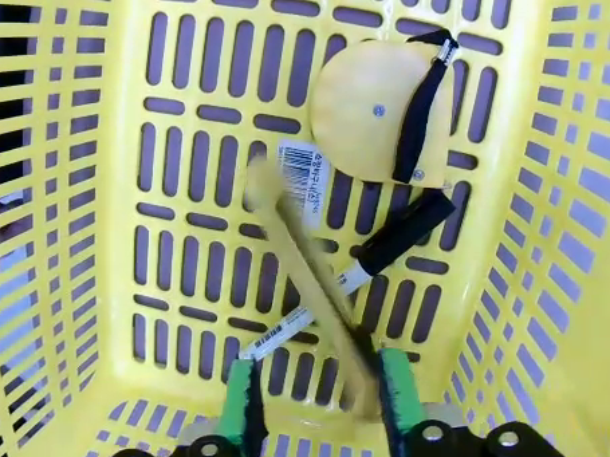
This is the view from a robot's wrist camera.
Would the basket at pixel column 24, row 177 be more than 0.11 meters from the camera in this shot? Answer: yes
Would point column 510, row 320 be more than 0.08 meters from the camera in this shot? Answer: yes
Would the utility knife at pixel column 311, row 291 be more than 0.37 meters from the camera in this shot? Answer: no
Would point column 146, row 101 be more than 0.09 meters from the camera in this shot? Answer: yes
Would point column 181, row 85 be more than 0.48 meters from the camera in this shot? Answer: no
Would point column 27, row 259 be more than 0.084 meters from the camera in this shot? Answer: yes
